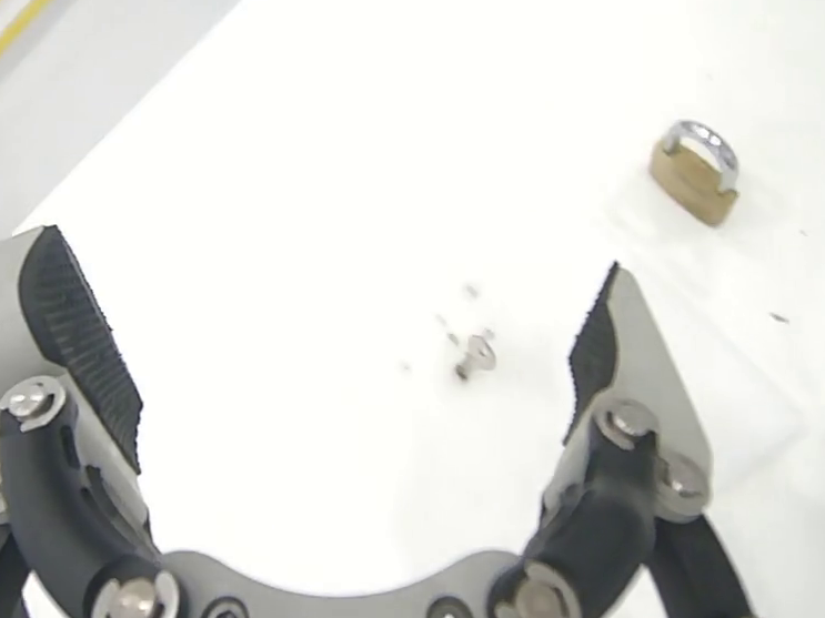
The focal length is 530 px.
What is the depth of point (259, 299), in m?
0.36
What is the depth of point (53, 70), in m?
1.62
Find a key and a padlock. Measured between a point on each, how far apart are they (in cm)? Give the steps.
Key: at (473, 358), depth ≈ 29.4 cm
Padlock: at (692, 172), depth ≈ 25.1 cm
Offset across the image ≈ 13.8 cm
Depth offset = 29.4 − 25.1 = 4.3 cm
Straight-line distance = √(offset across the image² + depth offset²) = √(13.8² + 4.3²) = 14.5 cm
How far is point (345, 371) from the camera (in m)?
0.32
